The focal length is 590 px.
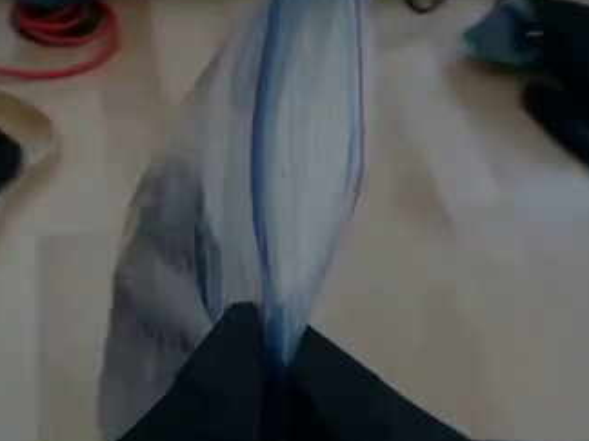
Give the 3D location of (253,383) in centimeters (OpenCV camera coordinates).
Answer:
(-0.5, 2.0, 7.2)

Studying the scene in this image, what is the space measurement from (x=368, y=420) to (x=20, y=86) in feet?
1.263

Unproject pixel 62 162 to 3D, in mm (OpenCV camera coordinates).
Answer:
(-145, -37, 353)

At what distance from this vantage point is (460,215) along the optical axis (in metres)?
0.404

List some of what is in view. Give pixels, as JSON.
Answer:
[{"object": "clear bag", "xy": [295, 138]}]

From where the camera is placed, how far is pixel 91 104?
15.13 inches

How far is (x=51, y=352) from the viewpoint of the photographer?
287mm

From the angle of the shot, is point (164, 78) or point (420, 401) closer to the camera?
point (420, 401)

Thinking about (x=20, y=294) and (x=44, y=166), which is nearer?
(x=20, y=294)

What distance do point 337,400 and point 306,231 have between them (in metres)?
0.039

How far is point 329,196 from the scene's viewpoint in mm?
107

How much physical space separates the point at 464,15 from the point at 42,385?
0.447 m

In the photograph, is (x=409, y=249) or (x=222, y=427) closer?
(x=222, y=427)

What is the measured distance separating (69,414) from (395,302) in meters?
0.191

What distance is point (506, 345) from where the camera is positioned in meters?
0.356

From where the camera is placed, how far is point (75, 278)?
0.312m

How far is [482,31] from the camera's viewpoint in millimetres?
474

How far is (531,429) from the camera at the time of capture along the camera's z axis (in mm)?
330
